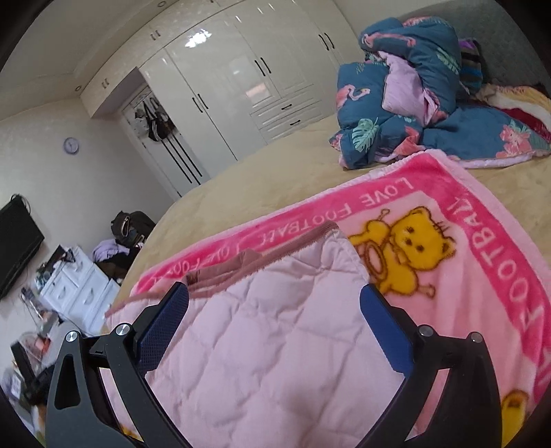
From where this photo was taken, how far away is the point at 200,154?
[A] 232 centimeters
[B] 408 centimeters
A
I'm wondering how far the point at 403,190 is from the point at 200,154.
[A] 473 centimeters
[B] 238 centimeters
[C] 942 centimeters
B
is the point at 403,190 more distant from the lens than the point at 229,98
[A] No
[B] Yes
A
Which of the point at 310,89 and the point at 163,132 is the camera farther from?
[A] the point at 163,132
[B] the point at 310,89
A
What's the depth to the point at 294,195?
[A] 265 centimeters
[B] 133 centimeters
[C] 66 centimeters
C
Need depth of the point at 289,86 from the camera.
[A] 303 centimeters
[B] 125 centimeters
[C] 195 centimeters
C
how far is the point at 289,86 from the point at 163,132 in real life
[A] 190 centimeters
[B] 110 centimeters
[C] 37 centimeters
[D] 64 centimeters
A
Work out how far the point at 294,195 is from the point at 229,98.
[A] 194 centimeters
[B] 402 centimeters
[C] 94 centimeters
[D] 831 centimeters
A
